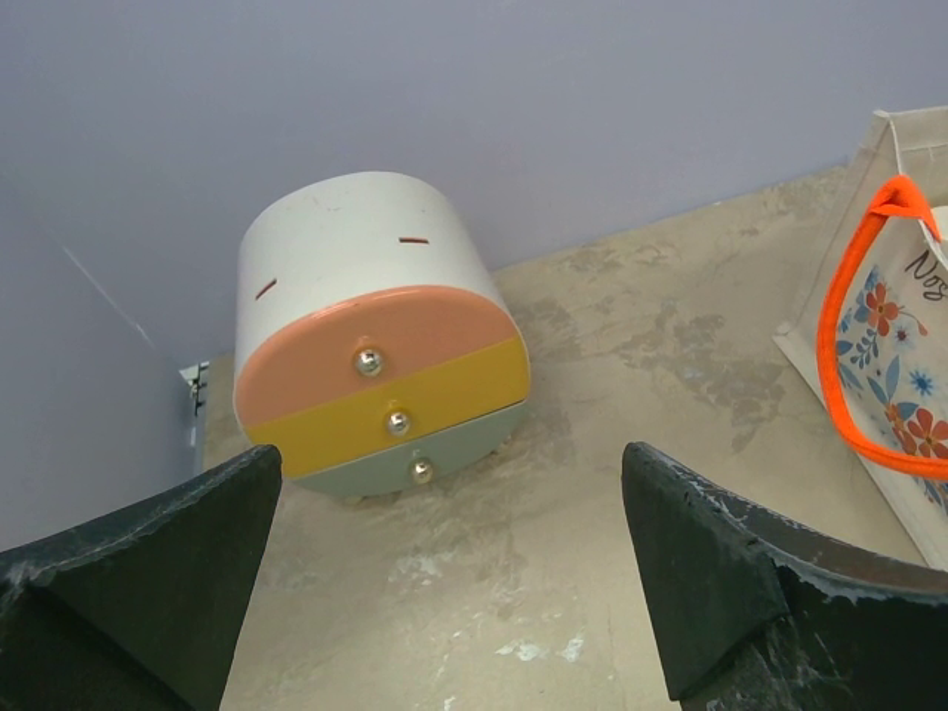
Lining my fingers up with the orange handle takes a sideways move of 285 millimeters right.
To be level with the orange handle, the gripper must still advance 248 millimeters.
